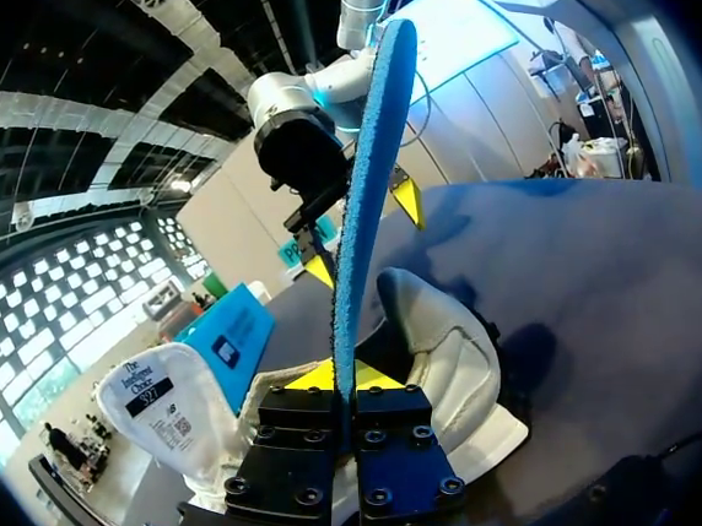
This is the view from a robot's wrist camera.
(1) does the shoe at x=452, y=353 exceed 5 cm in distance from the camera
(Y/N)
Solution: Y
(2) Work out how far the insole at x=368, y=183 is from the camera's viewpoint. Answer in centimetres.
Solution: approx. 6.6 cm
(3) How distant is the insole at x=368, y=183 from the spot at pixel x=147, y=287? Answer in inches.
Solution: approx. 322.2 in
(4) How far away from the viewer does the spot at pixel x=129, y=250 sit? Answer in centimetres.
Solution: approx. 558.3 cm
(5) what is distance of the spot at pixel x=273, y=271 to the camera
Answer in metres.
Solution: approx. 2.434 m
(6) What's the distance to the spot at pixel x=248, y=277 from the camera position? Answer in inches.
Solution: approx. 97.1 in
